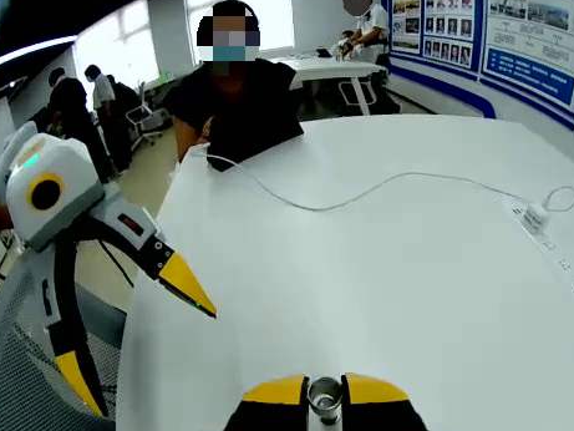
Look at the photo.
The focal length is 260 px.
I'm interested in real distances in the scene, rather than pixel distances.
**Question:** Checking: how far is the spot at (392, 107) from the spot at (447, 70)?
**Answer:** 1.03 meters.

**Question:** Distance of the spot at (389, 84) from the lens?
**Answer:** 4.05 meters.

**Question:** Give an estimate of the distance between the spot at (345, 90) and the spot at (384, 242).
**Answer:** 2.21 meters.

